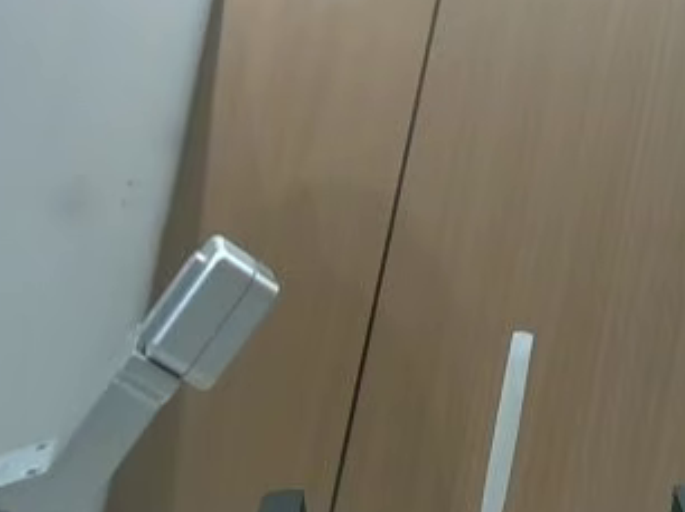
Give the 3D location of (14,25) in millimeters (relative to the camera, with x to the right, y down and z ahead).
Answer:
(-290, -204, 830)

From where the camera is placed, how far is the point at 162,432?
922 millimetres

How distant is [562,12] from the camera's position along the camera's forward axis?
0.636m

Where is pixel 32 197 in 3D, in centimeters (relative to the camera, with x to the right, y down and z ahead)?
(-28.8, -5.3, 86.3)

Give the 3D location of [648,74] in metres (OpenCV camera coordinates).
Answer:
(0.202, -0.120, 0.574)

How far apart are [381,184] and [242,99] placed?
0.232m

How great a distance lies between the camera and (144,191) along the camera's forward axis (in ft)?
3.073

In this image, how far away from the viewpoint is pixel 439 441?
65.2cm

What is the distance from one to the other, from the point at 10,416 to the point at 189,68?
1.293 feet

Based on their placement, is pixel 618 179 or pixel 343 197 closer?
pixel 618 179

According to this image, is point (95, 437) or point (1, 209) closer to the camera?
point (95, 437)

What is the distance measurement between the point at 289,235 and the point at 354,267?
0.311 ft

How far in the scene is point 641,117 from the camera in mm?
572

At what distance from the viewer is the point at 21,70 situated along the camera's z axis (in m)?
0.838

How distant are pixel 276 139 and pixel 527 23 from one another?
0.287 meters

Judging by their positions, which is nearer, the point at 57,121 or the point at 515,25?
the point at 515,25

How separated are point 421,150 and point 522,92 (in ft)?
0.336

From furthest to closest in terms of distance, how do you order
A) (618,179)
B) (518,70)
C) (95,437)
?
(518,70) → (618,179) → (95,437)

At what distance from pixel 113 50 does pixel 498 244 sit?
0.457m

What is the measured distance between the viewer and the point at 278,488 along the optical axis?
0.774 meters

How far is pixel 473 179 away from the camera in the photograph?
674mm

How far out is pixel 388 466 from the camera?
68.6 cm

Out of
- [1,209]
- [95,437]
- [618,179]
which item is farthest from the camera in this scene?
[1,209]
